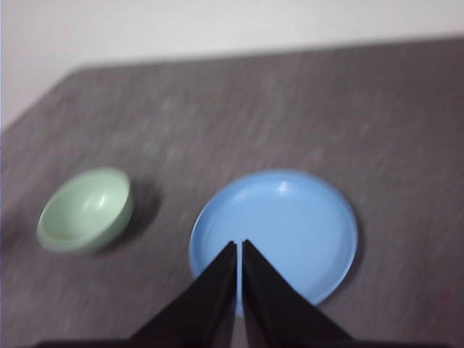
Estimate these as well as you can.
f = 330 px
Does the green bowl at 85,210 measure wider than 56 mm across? Yes
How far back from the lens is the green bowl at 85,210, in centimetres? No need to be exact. The green bowl at 85,210 is at a depth of 51 cm.
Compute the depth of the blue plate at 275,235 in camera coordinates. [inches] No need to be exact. In this image, the depth of the blue plate at 275,235 is roughly 16 in.
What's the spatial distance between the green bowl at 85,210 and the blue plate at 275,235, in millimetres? As the crow flies, the green bowl at 85,210 to the blue plate at 275,235 is 301 mm.
